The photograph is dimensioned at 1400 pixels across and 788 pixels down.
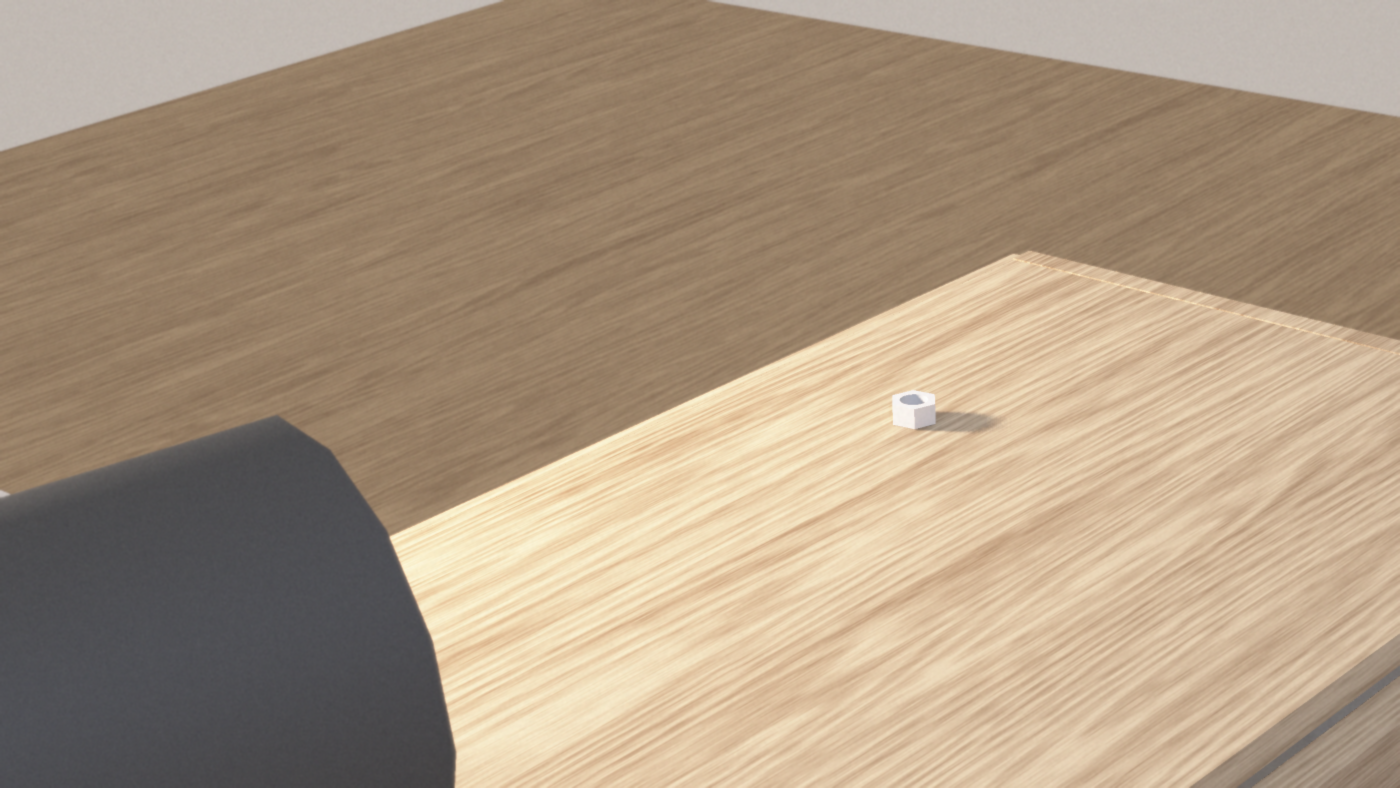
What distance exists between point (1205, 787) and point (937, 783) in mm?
61

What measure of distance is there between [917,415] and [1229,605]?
141 millimetres

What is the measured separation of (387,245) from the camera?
16.315ft

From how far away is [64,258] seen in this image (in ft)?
16.41

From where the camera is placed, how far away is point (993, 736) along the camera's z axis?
0.60m

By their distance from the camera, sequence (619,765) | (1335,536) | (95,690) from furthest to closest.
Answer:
(1335,536), (619,765), (95,690)

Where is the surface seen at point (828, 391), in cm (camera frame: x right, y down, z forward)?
(4.0, -0.1, 79.9)

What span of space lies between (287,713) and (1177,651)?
331mm

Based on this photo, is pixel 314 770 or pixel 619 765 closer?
pixel 314 770

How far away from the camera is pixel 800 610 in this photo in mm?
664

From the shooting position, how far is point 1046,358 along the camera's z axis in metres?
0.81

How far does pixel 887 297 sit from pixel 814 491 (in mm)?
3853

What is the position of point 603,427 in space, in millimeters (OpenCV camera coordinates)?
(-155, 54, 4092)

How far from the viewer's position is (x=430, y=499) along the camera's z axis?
3.87 metres

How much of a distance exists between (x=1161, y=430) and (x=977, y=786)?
208 millimetres

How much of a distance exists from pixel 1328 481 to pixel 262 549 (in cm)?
43.1

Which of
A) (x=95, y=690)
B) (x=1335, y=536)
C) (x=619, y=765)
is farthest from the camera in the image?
(x=1335, y=536)

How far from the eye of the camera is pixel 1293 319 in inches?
32.80

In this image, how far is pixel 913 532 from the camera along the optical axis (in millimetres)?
703

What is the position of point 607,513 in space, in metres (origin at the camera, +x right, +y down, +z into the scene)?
(-0.026, 0.034, 0.725)

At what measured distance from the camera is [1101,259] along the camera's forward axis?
469.1 cm

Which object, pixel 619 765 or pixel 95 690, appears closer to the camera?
pixel 95 690
